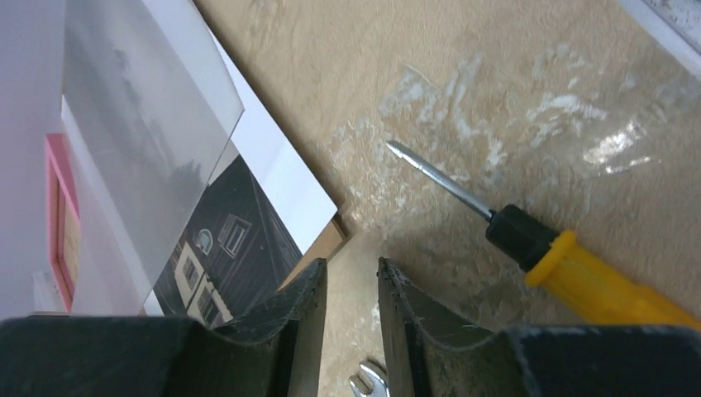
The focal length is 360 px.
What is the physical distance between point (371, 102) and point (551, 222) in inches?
3.06

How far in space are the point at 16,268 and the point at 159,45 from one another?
800 mm

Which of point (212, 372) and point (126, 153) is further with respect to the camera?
point (126, 153)

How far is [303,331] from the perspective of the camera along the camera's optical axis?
0.08m

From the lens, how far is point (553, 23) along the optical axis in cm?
9.7

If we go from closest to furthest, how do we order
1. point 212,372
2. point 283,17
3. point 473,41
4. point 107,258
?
1. point 212,372
2. point 473,41
3. point 283,17
4. point 107,258

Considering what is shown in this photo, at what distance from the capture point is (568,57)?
3.78 inches

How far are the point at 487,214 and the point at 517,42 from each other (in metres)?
0.05

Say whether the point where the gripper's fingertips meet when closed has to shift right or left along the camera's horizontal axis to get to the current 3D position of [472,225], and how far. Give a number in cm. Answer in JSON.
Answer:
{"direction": "right", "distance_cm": 4.1}

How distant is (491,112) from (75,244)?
69.9cm

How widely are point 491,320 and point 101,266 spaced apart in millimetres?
525

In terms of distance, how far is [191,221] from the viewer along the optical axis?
0.26 meters

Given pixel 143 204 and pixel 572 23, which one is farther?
pixel 143 204

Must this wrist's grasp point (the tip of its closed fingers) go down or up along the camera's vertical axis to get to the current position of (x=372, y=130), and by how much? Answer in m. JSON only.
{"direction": "up", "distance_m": 0.055}

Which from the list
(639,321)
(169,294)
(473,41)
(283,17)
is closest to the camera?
(639,321)

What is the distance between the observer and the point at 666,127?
0.281ft

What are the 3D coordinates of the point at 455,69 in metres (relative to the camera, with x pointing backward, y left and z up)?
(-0.117, -0.032, 0.044)

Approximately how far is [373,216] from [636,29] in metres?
0.10

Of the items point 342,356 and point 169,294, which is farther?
point 169,294

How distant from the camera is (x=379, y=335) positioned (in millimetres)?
161

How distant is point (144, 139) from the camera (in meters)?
0.30

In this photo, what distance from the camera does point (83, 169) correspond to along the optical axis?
1.430 feet

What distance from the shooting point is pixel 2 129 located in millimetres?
476

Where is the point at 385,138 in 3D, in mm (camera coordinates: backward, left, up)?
(-140, -11, 25)

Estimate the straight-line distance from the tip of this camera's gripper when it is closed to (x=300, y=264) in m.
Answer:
0.04

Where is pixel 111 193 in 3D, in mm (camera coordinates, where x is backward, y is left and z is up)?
(-385, 266, 11)

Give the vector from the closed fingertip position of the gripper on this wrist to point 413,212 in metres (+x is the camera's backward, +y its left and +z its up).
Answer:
(0.011, -0.024, 0.023)
